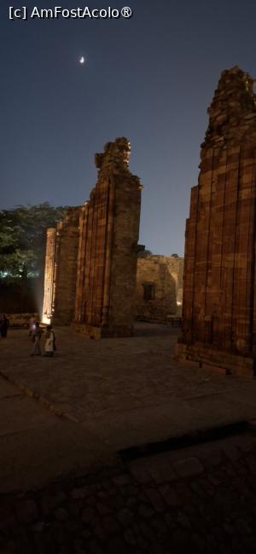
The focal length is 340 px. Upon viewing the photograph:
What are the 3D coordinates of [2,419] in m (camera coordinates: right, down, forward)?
(-1.67, 1.91, 4.49)

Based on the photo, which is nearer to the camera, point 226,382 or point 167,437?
point 167,437

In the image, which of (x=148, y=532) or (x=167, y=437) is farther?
(x=167, y=437)

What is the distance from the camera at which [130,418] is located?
452cm

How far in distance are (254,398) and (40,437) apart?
373 centimetres

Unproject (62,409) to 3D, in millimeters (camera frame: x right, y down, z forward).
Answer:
(-927, 1885, 4773)

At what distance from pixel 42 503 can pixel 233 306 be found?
6544mm

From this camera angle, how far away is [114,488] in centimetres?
325

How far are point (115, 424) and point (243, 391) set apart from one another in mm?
3011

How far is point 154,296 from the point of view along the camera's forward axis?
92.3ft

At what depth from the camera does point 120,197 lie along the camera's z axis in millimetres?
14898

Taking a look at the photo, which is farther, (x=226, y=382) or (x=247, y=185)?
(x=247, y=185)

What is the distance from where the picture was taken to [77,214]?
66.8 feet

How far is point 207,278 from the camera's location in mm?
9117

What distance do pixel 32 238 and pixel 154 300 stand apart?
11.0 meters

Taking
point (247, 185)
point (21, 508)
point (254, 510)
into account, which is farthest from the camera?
point (247, 185)

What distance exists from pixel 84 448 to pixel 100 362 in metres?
5.10

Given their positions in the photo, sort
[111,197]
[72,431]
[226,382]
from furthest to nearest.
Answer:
[111,197] → [226,382] → [72,431]

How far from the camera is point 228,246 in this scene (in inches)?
340

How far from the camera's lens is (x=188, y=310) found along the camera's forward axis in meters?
9.51

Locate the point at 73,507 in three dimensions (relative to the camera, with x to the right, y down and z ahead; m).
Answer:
(-0.48, 2.03, 2.96)

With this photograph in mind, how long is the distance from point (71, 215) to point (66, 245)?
1.91m

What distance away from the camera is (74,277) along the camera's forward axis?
2033cm
